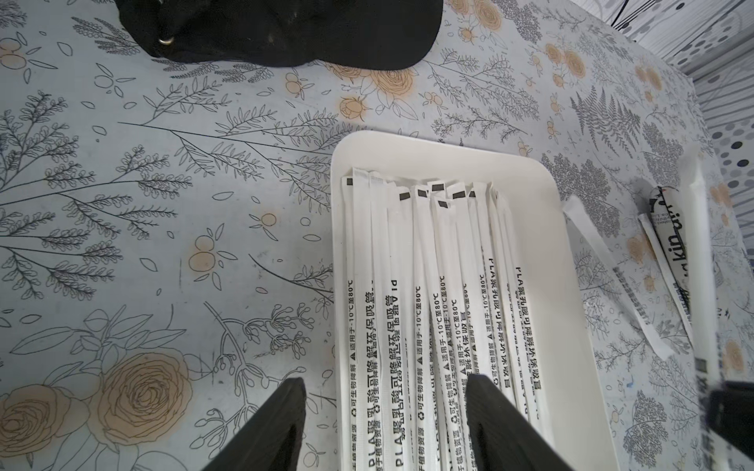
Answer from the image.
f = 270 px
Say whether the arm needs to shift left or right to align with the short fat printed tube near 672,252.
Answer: I'm going with right.
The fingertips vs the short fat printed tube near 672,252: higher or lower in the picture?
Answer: The fingertips are lower in the picture.
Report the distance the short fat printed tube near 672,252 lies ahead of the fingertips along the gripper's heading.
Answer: I'd say 202 millimeters.
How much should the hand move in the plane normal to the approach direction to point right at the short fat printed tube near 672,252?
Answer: You'd move 337 millimeters right and 65 millimeters down.
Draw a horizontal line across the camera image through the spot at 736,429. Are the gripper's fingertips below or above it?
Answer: The gripper's fingertips appear above the spot at 736,429 in the camera image.
